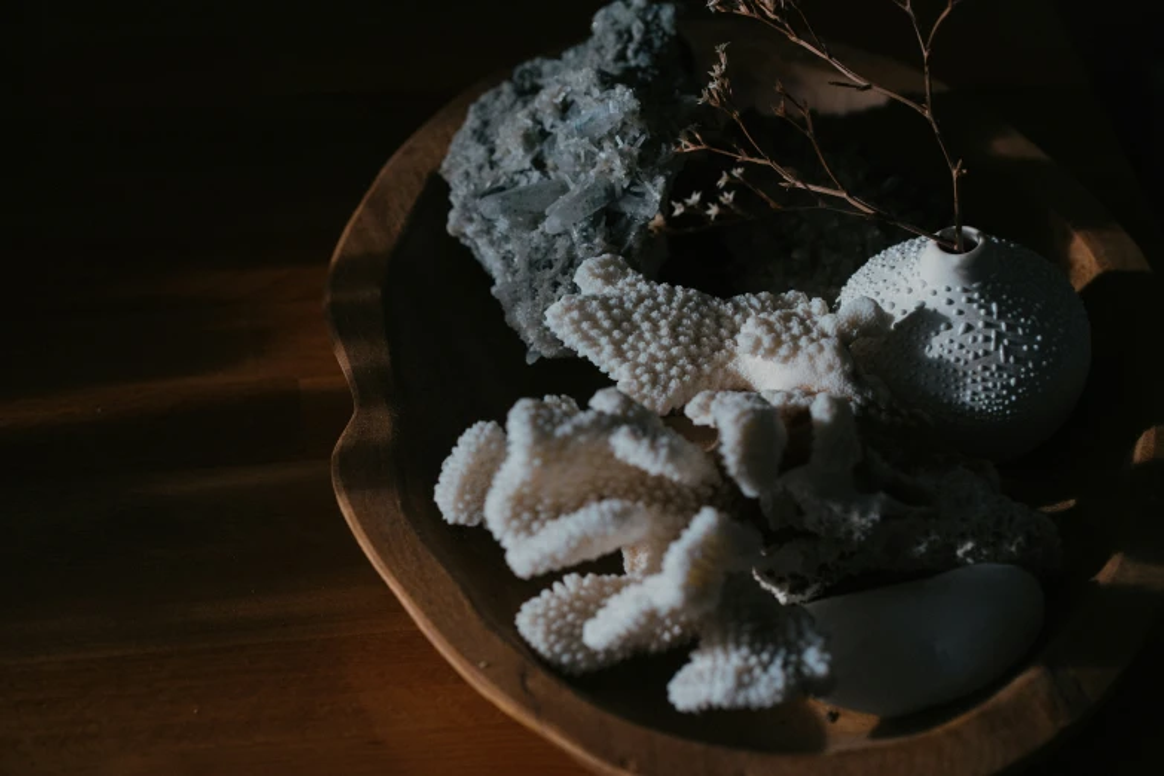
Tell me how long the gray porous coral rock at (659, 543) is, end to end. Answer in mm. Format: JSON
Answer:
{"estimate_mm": 131}
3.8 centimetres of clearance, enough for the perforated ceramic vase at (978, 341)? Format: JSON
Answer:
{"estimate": false}
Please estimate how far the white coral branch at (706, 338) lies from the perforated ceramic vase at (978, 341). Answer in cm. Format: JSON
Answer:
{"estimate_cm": 9.3}
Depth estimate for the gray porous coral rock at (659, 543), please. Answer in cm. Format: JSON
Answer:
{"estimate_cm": 56.2}
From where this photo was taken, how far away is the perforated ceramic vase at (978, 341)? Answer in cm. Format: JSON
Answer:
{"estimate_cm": 60.3}
